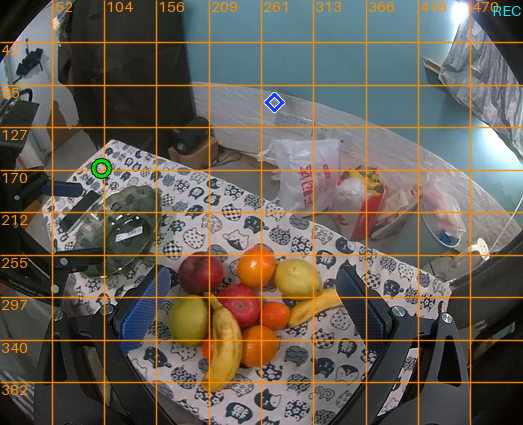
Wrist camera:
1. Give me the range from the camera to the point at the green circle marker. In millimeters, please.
543
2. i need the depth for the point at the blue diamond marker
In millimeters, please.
765
